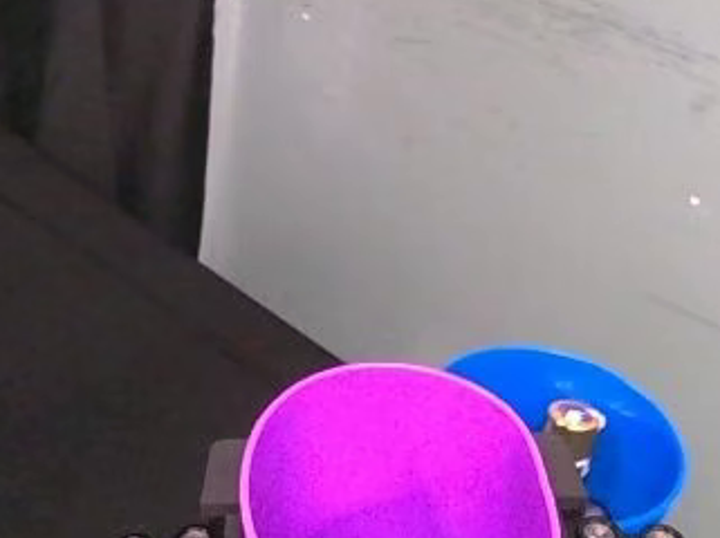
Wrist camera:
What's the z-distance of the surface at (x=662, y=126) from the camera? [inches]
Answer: 25.5 in
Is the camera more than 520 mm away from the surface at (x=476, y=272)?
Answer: yes
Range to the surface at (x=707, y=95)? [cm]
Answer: 61.7 cm
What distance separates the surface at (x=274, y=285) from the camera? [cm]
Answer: 103.1 cm
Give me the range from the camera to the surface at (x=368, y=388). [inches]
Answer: 6.5 in
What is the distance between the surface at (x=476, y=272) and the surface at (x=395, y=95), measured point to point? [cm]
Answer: 17.9 cm
